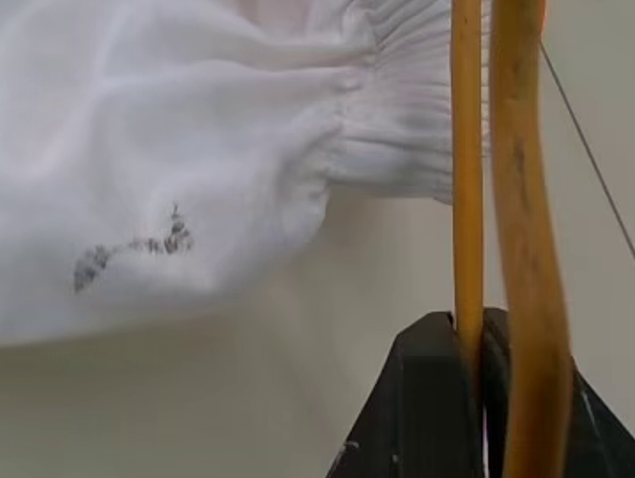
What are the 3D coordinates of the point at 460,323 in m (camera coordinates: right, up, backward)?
(0.017, -0.010, -0.081)

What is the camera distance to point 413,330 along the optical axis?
8.0 cm

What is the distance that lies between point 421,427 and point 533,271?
0.019 m

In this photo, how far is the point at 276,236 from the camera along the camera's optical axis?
10.3 centimetres

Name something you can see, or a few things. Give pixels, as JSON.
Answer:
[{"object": "yellow wire hanger", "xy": [520, 112]}]

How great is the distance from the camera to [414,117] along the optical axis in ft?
0.344

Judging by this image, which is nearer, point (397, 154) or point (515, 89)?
point (515, 89)

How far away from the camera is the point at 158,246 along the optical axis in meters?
0.096

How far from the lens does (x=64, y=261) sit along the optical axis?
9.5 centimetres

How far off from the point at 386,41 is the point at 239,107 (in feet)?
0.082

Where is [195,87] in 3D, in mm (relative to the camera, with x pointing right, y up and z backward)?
(-18, 22, -106)

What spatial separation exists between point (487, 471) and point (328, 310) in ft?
0.277

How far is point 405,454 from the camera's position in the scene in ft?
0.204

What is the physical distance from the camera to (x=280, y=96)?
0.353 feet

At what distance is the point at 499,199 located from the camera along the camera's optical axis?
5.7 cm

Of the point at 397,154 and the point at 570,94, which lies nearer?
the point at 397,154

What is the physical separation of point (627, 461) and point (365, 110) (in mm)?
65
